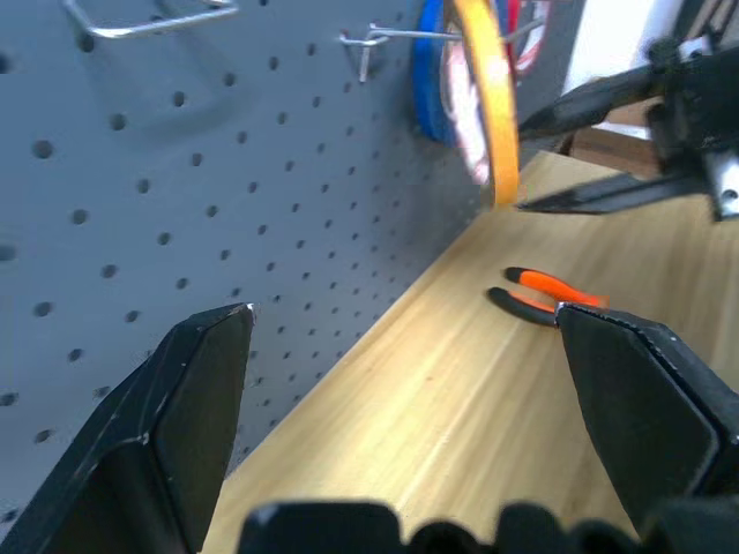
**How far does the camera sit from the spot at pixel 594,424?**
9.0 cm

**how far away is the spot at pixel 348,102 from the spot at pixel 594,424**
20.6 cm

**Which of these two is further from the camera: the spot at pixel 564,488, the orange-and-black pliers at 552,286?**
the orange-and-black pliers at 552,286

**Work out how far the spot at pixel 624,338 is from the camera's viewpoint.**
8.1 cm

**How distant is the spot at pixel 564,488 from the orange-and-black pliers at 552,286?**
17.7 cm

**What depth would a depth sensor at the camera report for the spot at pixel 246,45?**
18.1 cm

**What distance separates the spot at pixel 74,411 from the camera?**
18.1 cm

